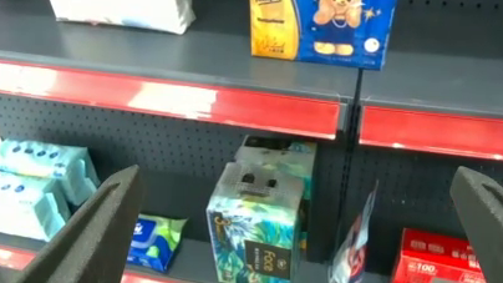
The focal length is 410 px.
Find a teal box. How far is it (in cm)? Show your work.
Pixel: (254, 202)
Edges: (209, 225), (299, 232)
Apparent span = √((299 - 209)² + (232 - 225)²) = 90 px
True span ≈ 13.7 cm
Depth = focal length × true span / apparent span = 410 × 13.7 / 90 = 62.4 cm
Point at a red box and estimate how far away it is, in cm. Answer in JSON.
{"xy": [437, 276], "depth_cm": 64.6}
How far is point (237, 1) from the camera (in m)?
0.653
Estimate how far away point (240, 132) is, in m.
0.834
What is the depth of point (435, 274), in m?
0.646
